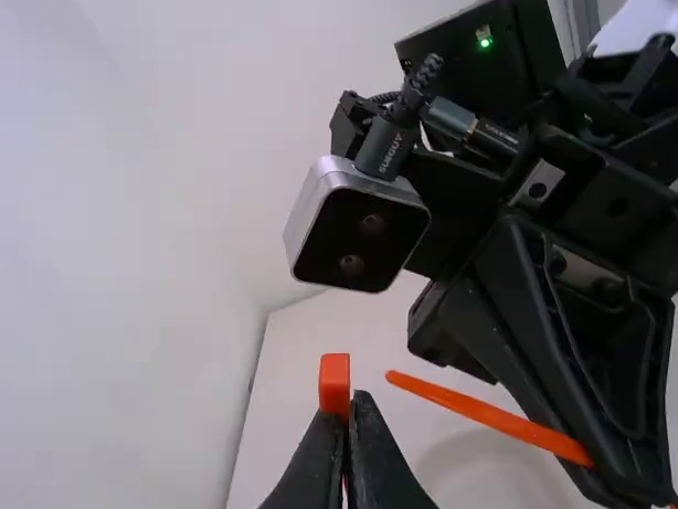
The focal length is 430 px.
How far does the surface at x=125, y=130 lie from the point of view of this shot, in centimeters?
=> about 75.0 centimeters
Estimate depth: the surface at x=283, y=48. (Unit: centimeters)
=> about 78.8 centimeters
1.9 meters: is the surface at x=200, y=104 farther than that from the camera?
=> no
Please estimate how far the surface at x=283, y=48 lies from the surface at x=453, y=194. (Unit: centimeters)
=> about 73.2 centimeters
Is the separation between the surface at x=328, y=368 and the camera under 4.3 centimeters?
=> no
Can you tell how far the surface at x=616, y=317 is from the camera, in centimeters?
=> about 13.8 centimeters
